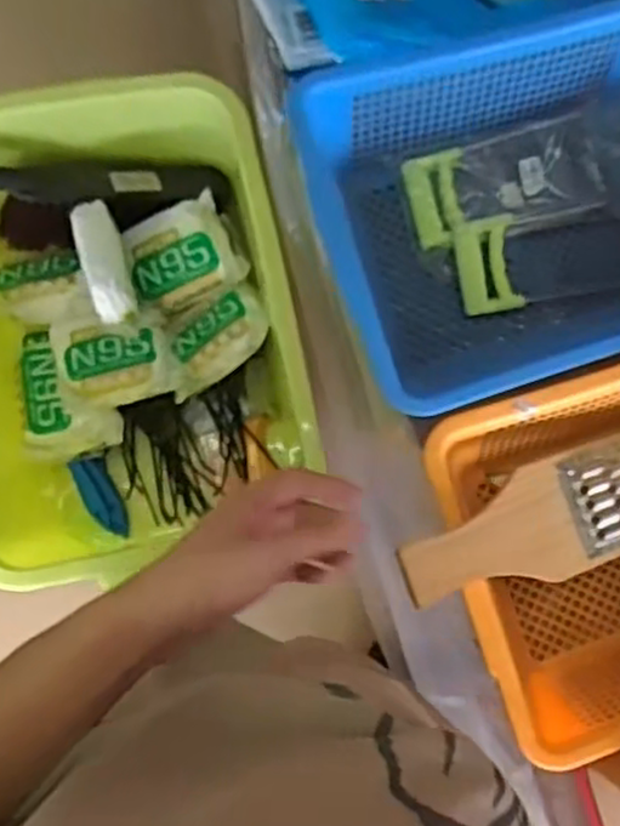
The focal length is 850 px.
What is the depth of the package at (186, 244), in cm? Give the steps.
Endpoints: (133, 279), (230, 232)
Physical size ~ 12.7 cm
Size in pixels = sqrt((230 - 133)**2 + (279 - 232)**2) = 108 px
Depth = focal length * physical size / size in pixels = 850 * 12.7 / 108 = 100.0 cm
